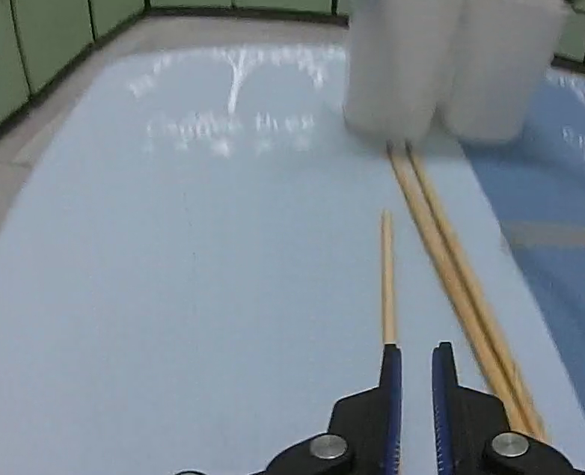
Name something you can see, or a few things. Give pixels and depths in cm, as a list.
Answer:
- blue mat (152, 298): 22.9 cm
- red-ended chopstick (389, 289): 22.8 cm
- white two-cup utensil holder (449, 44): 26.9 cm

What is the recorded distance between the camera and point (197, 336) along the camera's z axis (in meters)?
0.213

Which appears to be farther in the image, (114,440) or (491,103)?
(491,103)

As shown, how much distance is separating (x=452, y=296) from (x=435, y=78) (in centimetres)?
15.6

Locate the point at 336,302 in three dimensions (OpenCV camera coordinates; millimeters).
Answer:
(21, 32, 224)

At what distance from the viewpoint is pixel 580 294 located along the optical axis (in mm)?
219

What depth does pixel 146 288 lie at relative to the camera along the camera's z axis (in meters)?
0.234

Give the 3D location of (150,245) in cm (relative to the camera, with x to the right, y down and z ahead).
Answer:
(-8.2, 0.5, 25.4)

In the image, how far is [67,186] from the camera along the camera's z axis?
29.4cm

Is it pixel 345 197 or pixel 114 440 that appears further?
pixel 345 197

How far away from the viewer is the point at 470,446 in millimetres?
73

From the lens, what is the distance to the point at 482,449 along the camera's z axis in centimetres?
7.1

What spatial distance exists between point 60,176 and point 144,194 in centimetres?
8.0

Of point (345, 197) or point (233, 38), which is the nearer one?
point (345, 197)

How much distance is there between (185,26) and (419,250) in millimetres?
1967

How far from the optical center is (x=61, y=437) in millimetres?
176

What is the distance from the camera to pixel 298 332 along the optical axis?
213mm

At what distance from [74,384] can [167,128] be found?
0.205m
